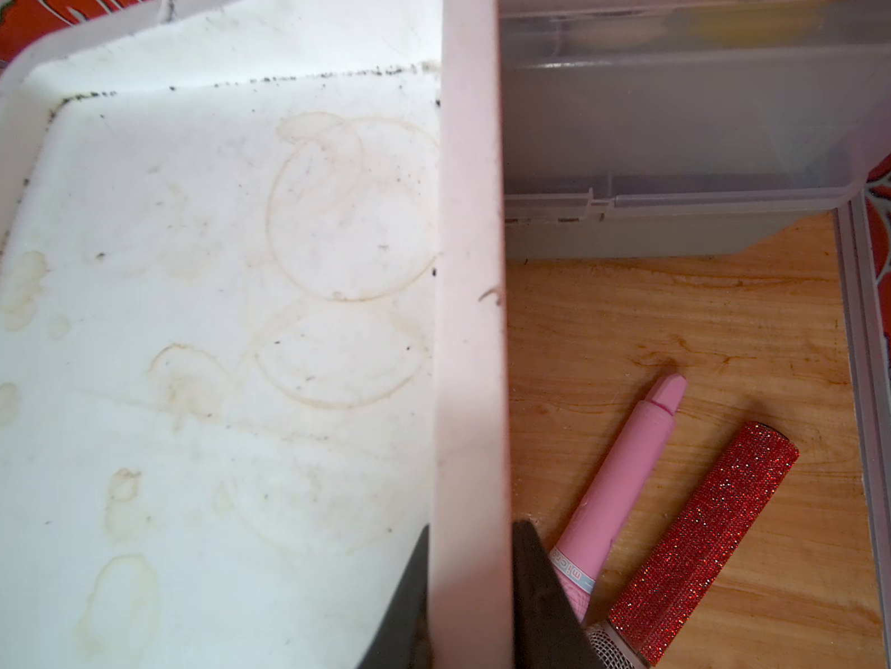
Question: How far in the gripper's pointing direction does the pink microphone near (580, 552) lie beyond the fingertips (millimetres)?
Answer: That'd be 120mm.

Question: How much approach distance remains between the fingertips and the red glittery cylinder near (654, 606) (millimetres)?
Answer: I'd say 96mm.

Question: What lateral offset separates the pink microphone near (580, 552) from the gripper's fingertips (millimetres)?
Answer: Should be 73mm to the right.

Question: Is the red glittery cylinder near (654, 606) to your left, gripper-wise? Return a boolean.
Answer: false

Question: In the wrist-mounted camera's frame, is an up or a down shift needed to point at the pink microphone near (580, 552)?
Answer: Down, in the camera frame.

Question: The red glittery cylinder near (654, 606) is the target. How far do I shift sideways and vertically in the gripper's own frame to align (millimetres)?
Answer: Move the gripper 122mm to the right and 196mm down.

